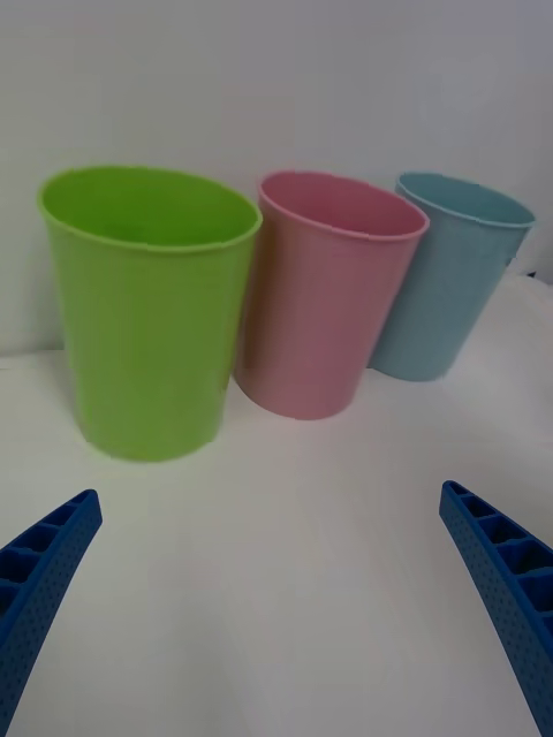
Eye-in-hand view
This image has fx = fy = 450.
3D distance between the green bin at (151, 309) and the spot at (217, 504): 185 mm
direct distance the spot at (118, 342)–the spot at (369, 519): 267 mm
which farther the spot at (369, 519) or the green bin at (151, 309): The spot at (369, 519)
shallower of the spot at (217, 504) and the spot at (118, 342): The spot at (118, 342)
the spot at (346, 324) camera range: 428 mm
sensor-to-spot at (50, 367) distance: 503 mm
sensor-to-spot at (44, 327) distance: 509 mm
